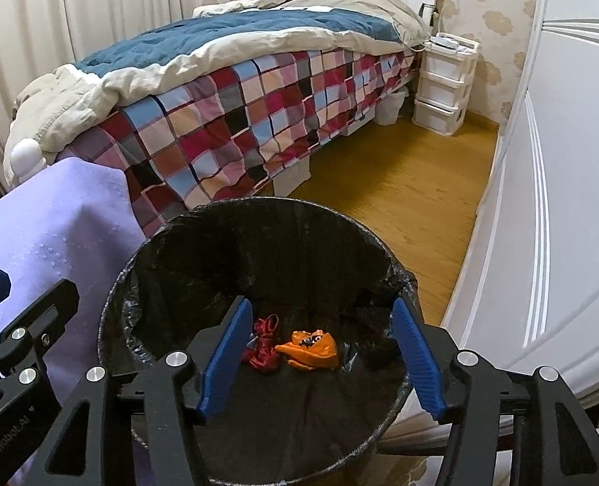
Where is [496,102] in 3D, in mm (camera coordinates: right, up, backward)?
(1219, 879, -1369)

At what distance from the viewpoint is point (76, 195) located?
0.240 meters

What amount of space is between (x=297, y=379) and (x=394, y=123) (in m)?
1.559

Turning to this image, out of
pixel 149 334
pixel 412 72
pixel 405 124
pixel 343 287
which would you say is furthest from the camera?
pixel 405 124

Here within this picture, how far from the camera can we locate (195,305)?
31.5cm

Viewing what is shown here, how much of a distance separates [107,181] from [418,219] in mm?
1014

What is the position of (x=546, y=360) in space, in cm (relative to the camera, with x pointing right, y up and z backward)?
(15.2, -7.7, -12.2)

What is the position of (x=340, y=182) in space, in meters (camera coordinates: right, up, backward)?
(0.170, 0.255, -1.202)

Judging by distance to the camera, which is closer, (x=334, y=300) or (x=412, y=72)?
(x=334, y=300)

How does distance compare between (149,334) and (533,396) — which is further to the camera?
(149,334)

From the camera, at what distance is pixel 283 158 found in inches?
32.12

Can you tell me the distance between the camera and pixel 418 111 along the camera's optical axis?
1.448 metres

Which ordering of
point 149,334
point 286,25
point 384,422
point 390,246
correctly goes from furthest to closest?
1. point 390,246
2. point 286,25
3. point 149,334
4. point 384,422

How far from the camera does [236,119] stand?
0.621 meters

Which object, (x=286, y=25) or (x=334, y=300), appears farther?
(x=286, y=25)

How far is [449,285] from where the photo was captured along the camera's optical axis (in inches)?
33.36

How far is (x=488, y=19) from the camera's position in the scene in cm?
104.2

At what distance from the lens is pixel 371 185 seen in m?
1.184

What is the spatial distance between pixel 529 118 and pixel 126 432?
813mm

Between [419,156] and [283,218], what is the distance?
1248 mm

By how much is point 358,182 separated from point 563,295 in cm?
108.9

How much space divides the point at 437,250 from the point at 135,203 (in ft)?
3.021

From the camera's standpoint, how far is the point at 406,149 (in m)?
1.358
